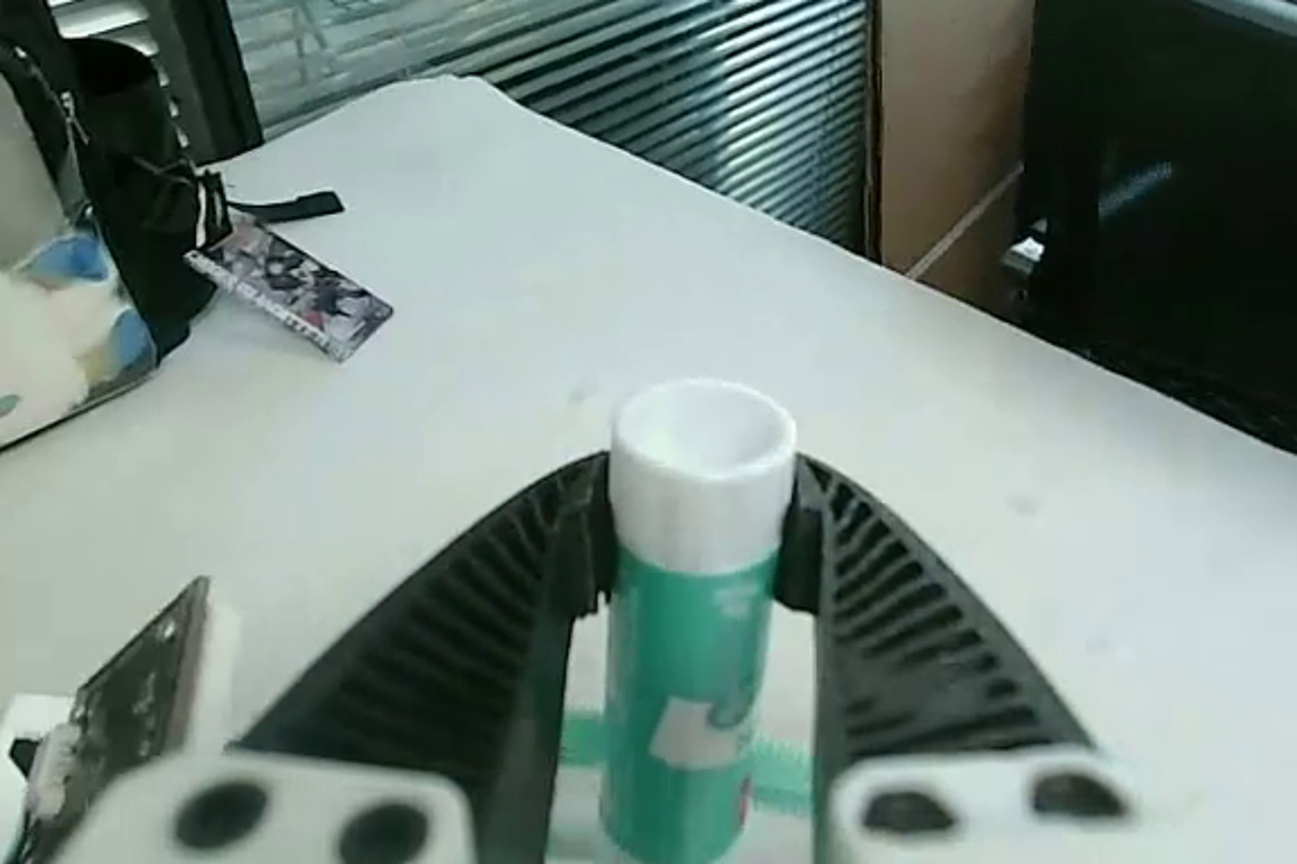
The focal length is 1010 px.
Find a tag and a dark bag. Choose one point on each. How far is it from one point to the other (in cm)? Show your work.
Tag: at (296, 289), depth ≈ 55.6 cm
Dark bag: at (73, 213), depth ≈ 46.5 cm
Difference in the image plane ≈ 7.1 cm
Depth difference = 55.6 − 46.5 = 9.1 cm
Total distance = √(difference in the image plane² + depth difference²) = √(7.1² + 9.1²) = 11.5 cm
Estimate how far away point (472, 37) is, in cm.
90.7
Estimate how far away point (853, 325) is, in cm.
57.9
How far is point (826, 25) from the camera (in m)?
1.266
